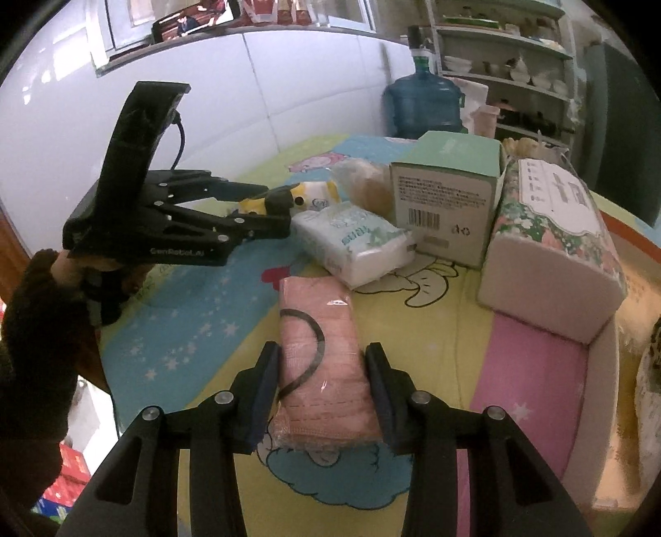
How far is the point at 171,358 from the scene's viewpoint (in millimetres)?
150

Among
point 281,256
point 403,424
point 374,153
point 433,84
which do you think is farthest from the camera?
point 433,84

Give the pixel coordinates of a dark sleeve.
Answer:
(29, 347)

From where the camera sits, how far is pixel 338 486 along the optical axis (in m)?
0.084

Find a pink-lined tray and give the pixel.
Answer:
(599, 359)

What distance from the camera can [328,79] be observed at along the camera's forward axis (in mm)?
477

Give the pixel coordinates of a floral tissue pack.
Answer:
(554,231)

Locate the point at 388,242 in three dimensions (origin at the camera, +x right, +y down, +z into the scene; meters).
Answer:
(0.035, -0.022, 0.136)

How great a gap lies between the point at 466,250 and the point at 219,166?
1.225 feet

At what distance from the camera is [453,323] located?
0.127 m

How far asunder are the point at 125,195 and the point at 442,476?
18.6 cm

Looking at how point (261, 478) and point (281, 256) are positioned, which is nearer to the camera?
point (261, 478)

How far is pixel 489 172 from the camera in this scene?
106 mm

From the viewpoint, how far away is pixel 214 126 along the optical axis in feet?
1.043

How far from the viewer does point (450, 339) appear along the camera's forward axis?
12.2 centimetres

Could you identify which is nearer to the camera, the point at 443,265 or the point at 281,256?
the point at 443,265

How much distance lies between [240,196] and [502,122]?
6.119 feet

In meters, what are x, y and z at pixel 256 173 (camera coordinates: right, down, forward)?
(-0.108, -0.172, 0.365)

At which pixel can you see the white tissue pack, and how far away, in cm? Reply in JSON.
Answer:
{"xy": [355, 244], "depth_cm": 13.5}

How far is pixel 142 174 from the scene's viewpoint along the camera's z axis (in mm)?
108

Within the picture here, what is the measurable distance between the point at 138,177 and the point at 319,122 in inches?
20.33
